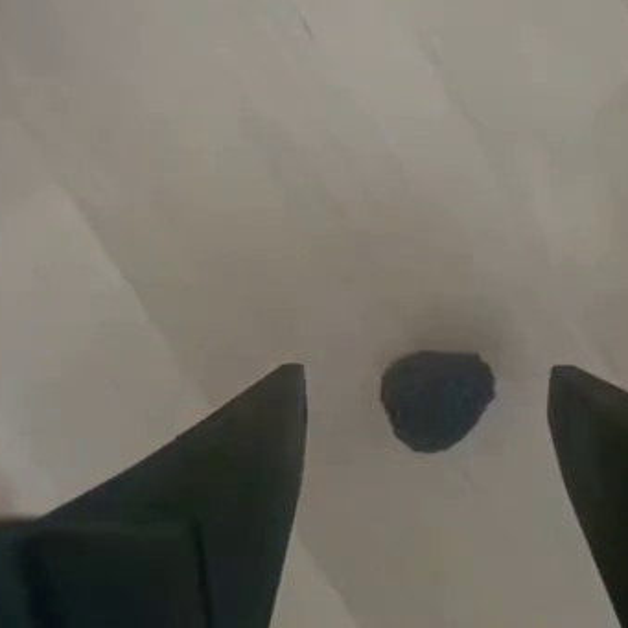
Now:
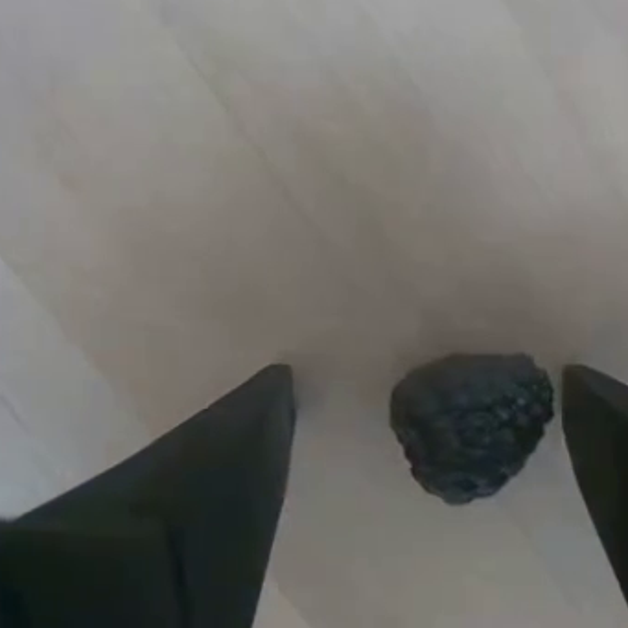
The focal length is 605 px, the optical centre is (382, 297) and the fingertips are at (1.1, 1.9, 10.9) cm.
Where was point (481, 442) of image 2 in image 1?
[443, 413]
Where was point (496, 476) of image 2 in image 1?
[453, 436]
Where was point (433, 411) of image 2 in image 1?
[409, 391]
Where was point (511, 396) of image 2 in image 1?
[464, 382]
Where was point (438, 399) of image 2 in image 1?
[413, 382]
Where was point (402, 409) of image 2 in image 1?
[387, 389]
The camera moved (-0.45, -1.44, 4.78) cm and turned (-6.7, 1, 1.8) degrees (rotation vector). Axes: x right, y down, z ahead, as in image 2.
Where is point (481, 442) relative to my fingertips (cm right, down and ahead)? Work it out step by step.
Match in image 1: (443, 413)
Lens distortion: small
With the camera's turn undone = (443, 413) rotated by (6.7, -1, -1.8) degrees = (434, 339)
Parallax in y = 339 - 442 = -103 px
Pixels from centre = 339 - 297 = 42 px
Depth = (focal length * move down - pixels from centre * move ahead) / parallax = (605 * (-1.44) - 42 * 4.78) / (-103) = (-871.2 - 200.76) / (-103) = -1071.96 / (-103) = 10.4 cm
Right of the camera = (x - centre x) * depth / focal length = (481 - 382) * 10.4 / 605 = 1.7 cm
Down from the camera = (y - centre y) * depth / focal length = (442 - 297) * 10.4 / 605 = 2.5 cm
Offset = (right, down, depth) - fingertips = (1.7, 2.5, 10.4) - (1.1, 1.9, 10.9) = (0.6, 0.6, -0.5) cm
Between the fingers? yes
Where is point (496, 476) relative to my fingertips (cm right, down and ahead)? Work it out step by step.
Match in image 1: (453, 436)
Lens distortion: small
With the camera's turn undone = (453, 436) rotated by (6.7, -1, -1.8) degrees = (444, 361)
Parallax in y = 361 - 476 = -115 px
Pixels from centre = 361 - 297 = 64 px
Depth = (focal length * move down - pixels from centre * move ahead) / parallax = (605 * (-1.44) - 64 * 4.78) / (-115) = (-871.2 - 305.92) / (-115) = -1177.12 / (-115) = 10.2 cm
Right of the camera = (x - centre x) * depth / focal length = (496 - 382) * 10.2 / 605 = 1.9 cm
Down from the camera = (y - centre y) * depth / focal length = (476 - 297) * 10.2 / 605 = 3.0 cm
Offset = (right, down, depth) - fingertips = (1.9, 3.0, 10.2) - (1.1, 1.9, 10.9) = (0.8, 1.1, -0.7) cm
Between the fingers? yes
